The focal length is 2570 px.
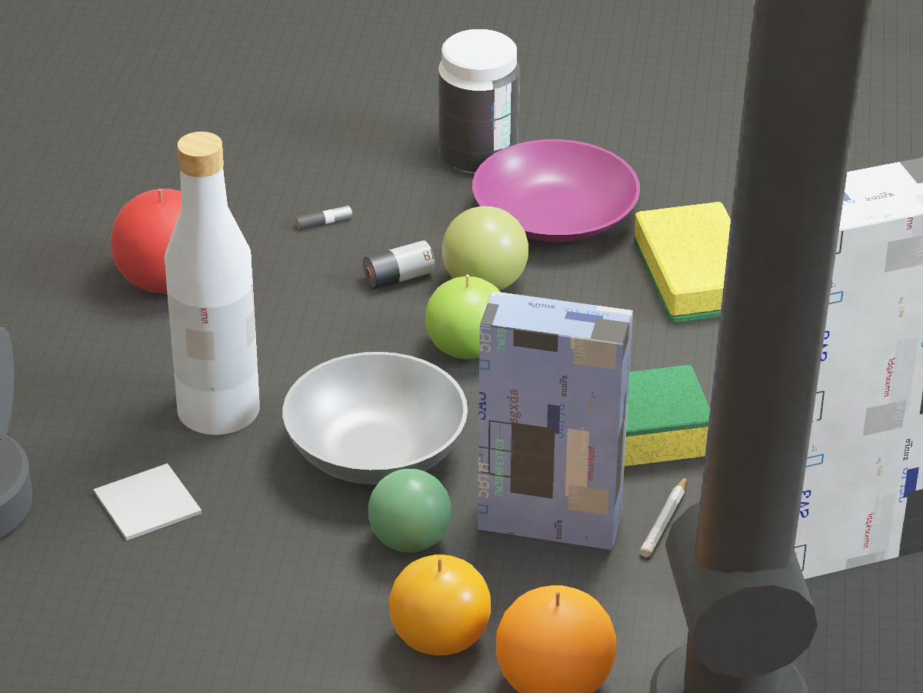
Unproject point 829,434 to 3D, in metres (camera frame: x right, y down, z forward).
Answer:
(0.238, 0.057, 1.660)

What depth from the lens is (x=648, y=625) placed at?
5.585 ft

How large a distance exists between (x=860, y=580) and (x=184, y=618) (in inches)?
17.92

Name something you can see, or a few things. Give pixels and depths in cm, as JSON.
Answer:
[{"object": "box", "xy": [552, 419], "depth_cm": 169.9}, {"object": "jar", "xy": [477, 98], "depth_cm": 206.4}]

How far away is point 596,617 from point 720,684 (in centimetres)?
9.5

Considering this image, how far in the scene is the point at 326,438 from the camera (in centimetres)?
184.3

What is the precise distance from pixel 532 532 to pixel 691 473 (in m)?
0.133

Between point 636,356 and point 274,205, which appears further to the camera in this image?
point 274,205

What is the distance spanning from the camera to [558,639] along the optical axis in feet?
5.252

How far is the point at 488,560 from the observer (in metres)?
1.751

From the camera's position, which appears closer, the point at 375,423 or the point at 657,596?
the point at 657,596

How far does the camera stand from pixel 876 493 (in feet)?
5.607

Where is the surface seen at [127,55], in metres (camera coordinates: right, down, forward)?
(-0.294, -0.256, 2.260)

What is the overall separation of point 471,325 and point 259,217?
0.263m

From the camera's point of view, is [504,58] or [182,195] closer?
[182,195]

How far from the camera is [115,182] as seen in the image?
2.105 m

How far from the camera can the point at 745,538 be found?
4.896 ft

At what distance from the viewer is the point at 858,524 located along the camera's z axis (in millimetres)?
1722
